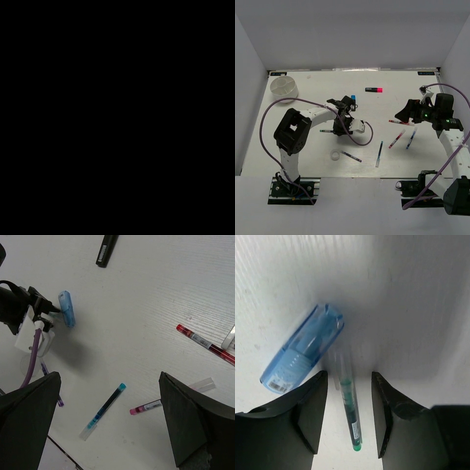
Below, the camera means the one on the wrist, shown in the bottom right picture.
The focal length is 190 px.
[INFO] far object the spot at <248, 463> vs the translucent blue tube at <302, 355>: translucent blue tube at <302, 355>
[INFO] estimated depth of the thin teal pen at <351, 418> (centimetres): 18
[INFO] the spot at <252, 348> depth (from camera) (centimetres): 14
[INFO] the spot at <441, 383> or the spot at <341, 412> farther away: spot at <341, 412>
[INFO] the spot at <457, 337> observed depth (centimetres): 12
